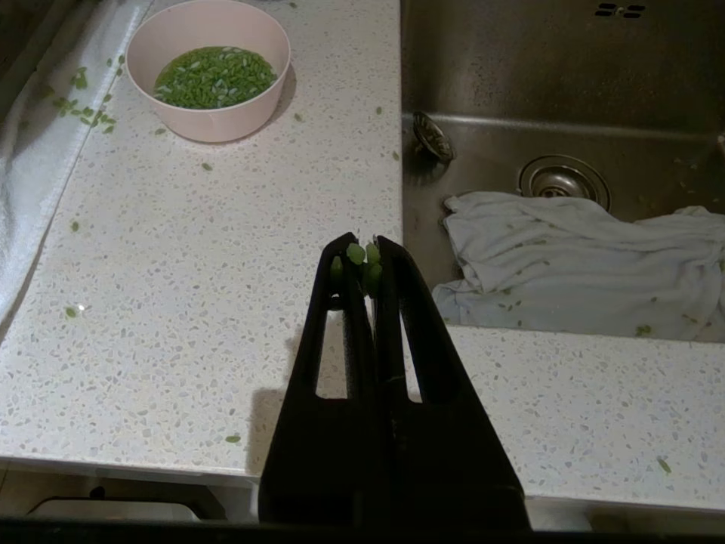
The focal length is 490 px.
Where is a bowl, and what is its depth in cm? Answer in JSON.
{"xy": [202, 23], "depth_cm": 38.9}
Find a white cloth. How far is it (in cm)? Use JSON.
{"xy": [571, 270], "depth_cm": 57.2}
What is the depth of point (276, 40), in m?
0.38
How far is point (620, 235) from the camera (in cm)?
59.1
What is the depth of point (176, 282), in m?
0.34
